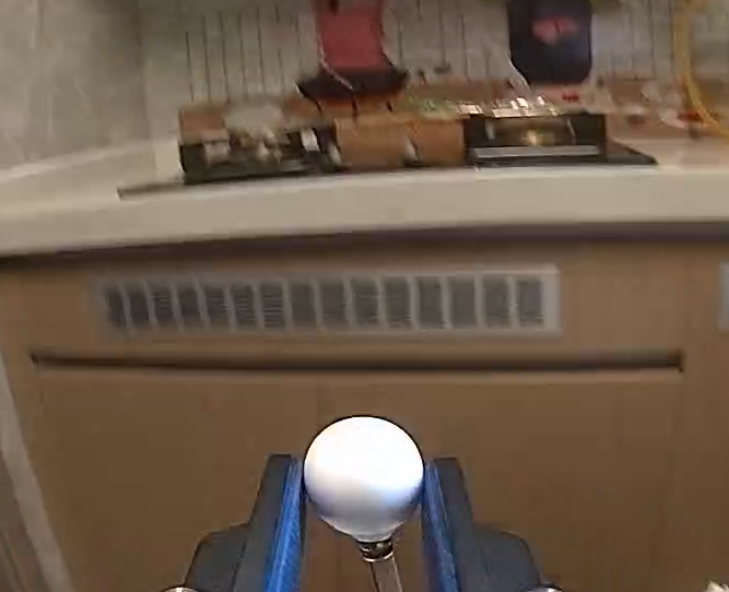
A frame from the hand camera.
> Length of the straight line joining the kitchen counter located at (480, 205) and the point at (514, 223)? Measure in inches.
1.6
> Estimate depth: the point at (249, 302). Measure in inches.
31.9
> I'd like to know the distance between the point at (705, 449) and the point at (602, 37). Measure in inches.
31.2
> Need to know if the kitchen counter located at (480, 205) is further from the camera than the point at (602, 37). Reply YES or NO.
NO.
> Estimate how far from the lens the point at (56, 522) is. Measure in inches.
39.7
